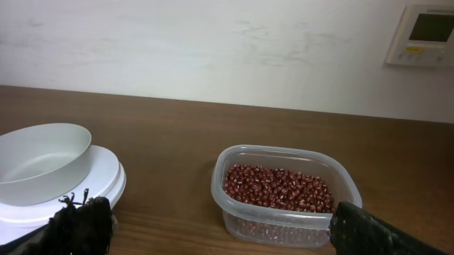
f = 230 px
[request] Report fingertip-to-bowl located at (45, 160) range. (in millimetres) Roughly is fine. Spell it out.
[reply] Three hundred thirty-one millimetres
